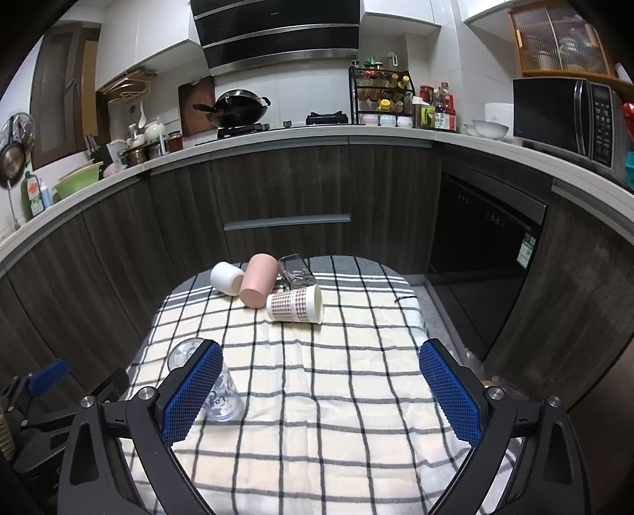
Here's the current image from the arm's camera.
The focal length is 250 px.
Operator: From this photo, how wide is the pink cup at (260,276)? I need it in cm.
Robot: ~6.4 cm
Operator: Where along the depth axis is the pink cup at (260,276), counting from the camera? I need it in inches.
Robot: ~19.4 in
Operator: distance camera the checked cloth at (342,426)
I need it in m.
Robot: ~0.280 m
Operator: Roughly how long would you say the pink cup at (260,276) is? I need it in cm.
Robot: ~12.2 cm
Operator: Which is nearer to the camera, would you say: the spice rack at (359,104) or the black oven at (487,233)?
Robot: the black oven
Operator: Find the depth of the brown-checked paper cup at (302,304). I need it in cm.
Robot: ~41.8 cm
